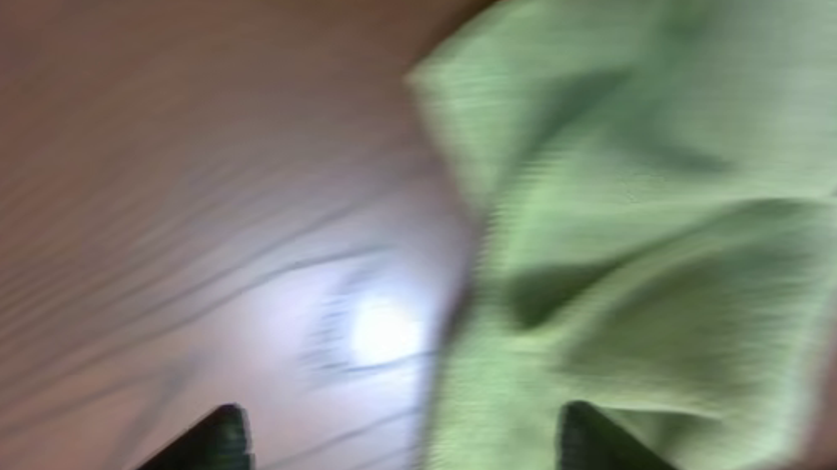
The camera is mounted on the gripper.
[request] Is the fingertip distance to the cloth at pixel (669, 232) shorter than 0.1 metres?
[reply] no
